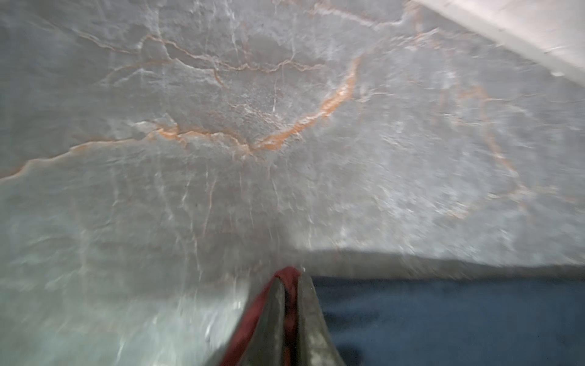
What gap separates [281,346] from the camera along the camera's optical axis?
6.4 cm

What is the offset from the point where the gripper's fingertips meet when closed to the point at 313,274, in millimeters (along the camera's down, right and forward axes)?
(0, 13, 19)

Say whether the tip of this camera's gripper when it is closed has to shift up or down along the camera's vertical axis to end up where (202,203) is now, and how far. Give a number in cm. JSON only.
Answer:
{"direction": "up", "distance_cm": 3.8}

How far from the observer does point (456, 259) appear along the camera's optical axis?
13.6 centimetres

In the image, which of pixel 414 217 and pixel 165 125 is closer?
pixel 165 125

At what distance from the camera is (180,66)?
0.102 meters

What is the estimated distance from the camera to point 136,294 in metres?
0.094

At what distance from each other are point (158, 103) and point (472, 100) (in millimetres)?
197

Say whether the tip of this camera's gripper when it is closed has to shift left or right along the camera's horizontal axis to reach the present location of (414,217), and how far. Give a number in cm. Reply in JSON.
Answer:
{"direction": "right", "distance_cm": 7.9}

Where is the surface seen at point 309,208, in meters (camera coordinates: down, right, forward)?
(0.016, 0.010, 0.114)

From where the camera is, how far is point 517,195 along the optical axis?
150mm

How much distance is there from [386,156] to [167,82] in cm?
12.7

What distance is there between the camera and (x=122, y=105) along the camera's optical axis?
9.6cm

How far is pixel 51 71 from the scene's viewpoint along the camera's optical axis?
3.55 inches

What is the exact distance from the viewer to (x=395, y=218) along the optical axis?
12.6cm

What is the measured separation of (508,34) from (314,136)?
174mm

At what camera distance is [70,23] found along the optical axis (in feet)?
0.302

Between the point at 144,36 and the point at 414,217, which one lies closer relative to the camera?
the point at 144,36

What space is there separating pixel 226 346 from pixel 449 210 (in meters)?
0.153

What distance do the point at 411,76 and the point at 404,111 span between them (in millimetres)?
22

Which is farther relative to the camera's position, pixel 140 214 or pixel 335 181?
pixel 335 181

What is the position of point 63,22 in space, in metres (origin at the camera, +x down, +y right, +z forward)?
(-0.065, -0.103, 0.092)

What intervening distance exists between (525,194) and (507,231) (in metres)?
0.032

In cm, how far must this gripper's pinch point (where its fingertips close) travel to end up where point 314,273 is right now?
2.4

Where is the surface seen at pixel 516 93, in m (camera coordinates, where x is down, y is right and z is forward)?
(-0.059, 0.170, 0.154)
